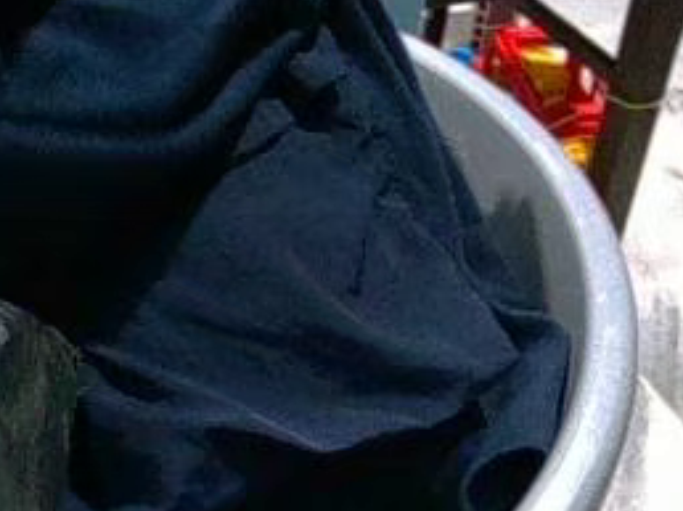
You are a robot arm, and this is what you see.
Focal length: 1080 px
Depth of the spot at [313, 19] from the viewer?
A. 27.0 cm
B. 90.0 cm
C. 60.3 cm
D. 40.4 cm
A.
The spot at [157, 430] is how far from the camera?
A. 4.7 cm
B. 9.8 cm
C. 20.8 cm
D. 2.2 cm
C.
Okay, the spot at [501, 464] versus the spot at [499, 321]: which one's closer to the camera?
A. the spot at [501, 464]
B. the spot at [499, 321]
A.
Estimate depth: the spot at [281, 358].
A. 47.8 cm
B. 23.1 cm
B.
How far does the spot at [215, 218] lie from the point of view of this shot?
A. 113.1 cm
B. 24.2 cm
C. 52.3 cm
B.
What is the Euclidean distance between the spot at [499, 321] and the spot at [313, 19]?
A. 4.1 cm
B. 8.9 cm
B.
